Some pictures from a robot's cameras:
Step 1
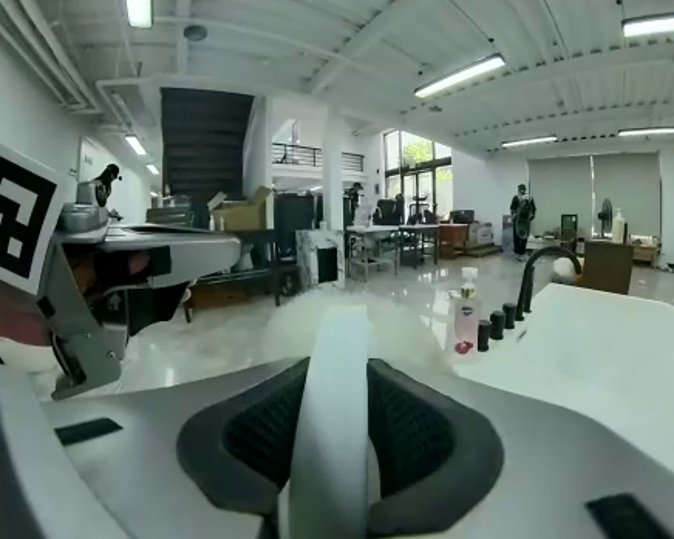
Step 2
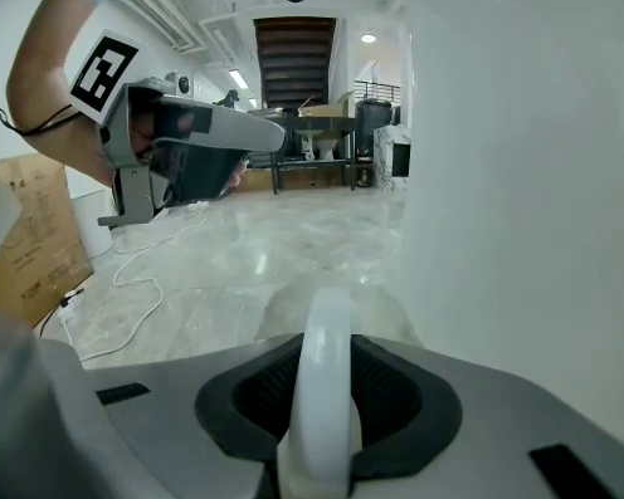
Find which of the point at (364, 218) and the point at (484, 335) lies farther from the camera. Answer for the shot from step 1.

point at (364, 218)

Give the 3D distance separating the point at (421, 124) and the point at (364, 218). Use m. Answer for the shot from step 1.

2.30

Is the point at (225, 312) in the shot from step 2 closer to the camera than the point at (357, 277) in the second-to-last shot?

yes

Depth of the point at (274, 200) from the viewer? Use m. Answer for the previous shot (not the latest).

3.17

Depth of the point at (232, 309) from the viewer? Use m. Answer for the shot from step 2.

0.50

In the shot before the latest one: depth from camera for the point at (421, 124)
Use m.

4.01

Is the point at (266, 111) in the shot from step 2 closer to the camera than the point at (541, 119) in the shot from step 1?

yes

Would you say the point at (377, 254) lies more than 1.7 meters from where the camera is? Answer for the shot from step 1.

yes

